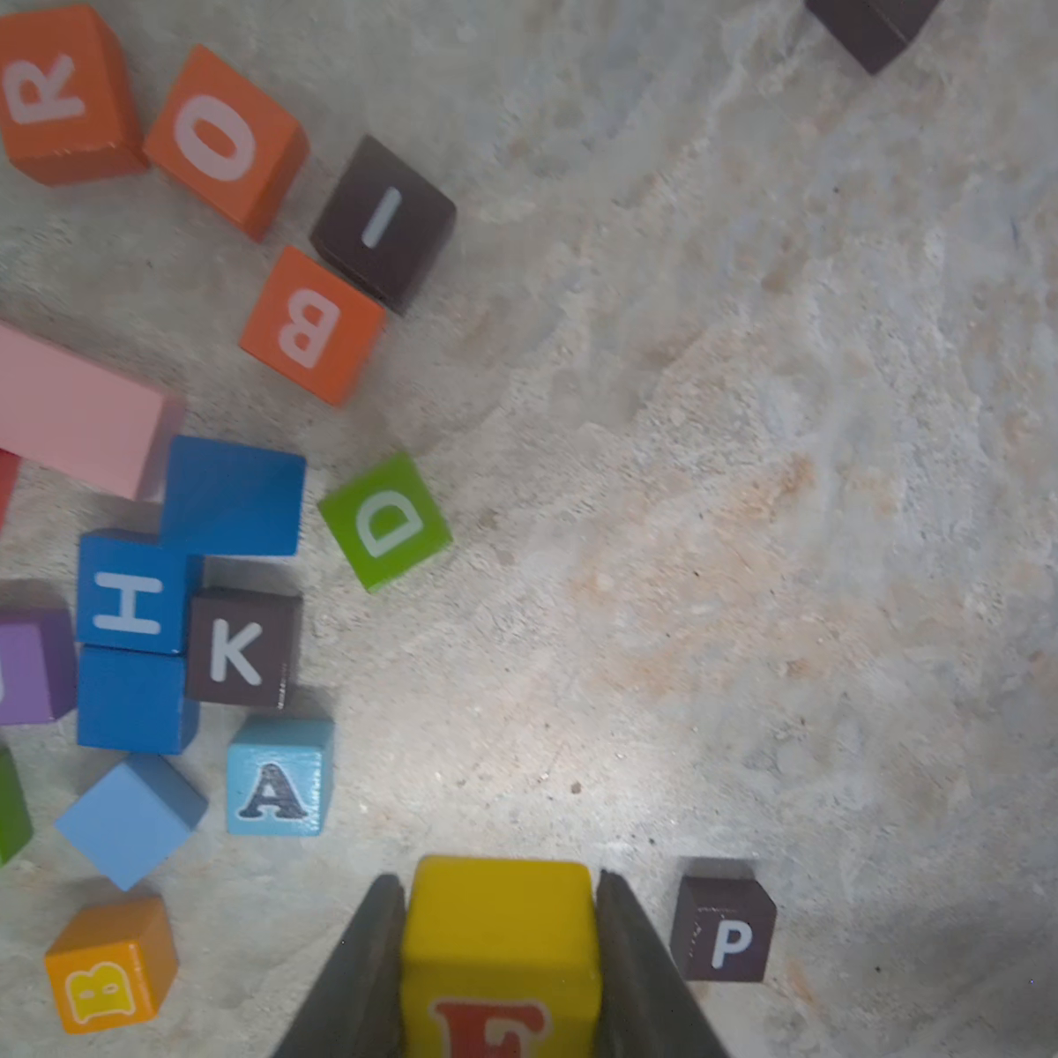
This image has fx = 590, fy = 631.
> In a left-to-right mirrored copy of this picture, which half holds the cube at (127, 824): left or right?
Right
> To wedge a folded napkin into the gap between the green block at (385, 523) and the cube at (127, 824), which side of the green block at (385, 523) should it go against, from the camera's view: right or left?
Left
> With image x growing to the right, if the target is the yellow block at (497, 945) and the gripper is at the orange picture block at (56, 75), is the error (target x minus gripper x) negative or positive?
Positive
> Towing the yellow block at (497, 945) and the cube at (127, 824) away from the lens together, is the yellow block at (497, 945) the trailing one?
Yes
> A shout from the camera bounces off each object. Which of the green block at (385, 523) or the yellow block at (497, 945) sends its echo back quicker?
The yellow block
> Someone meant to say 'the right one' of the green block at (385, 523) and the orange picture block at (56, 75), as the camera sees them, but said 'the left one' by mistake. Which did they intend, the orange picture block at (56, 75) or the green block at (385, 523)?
The green block
